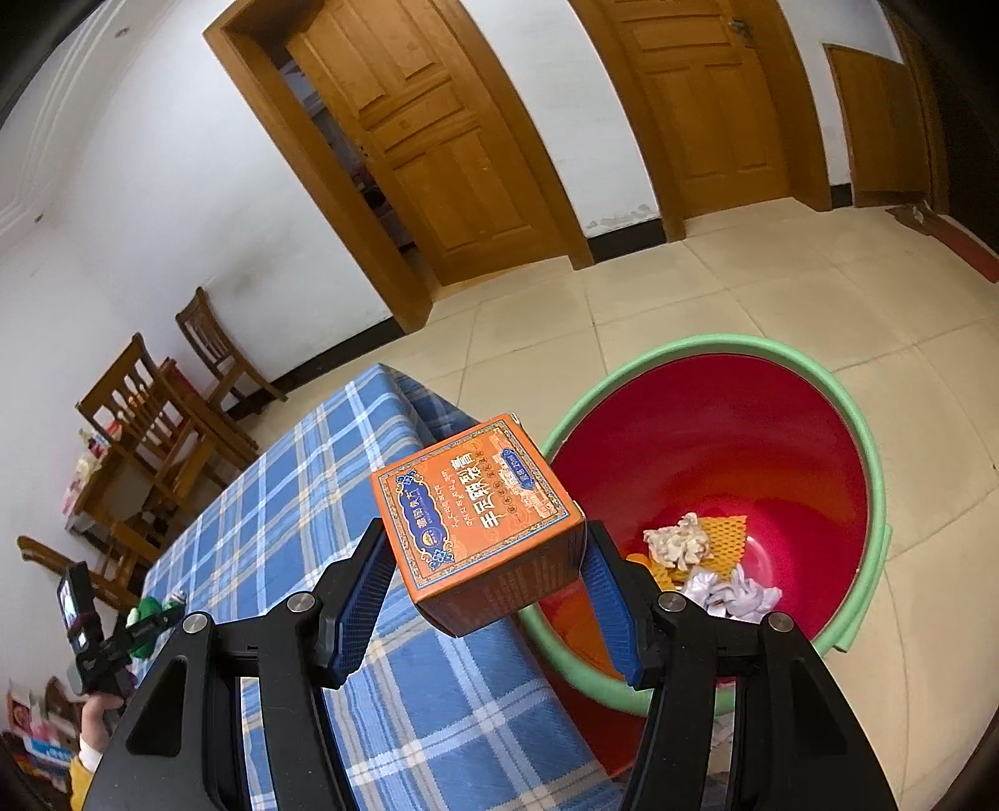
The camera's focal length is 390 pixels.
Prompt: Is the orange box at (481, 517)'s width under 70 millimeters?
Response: yes

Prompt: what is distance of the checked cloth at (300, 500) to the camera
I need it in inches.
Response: 12.9 inches

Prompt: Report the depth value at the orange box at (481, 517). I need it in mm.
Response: 97 millimeters

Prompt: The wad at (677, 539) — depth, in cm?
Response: 36.9 centimeters

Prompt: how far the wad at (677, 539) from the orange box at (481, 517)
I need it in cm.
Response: 35.3 centimeters

